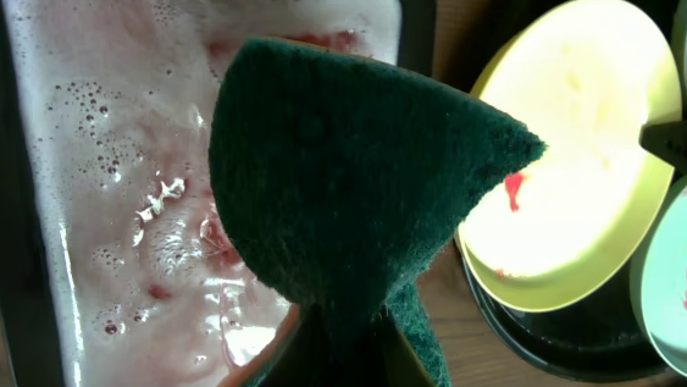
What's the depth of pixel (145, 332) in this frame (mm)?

Depth: 221 mm.

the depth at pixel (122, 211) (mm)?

Around 199 mm.

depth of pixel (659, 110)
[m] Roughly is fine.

Roughly 0.25 m from the viewpoint.

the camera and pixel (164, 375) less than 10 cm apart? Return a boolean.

false

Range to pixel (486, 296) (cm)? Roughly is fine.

Maybe 26 cm.

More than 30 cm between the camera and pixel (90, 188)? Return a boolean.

false

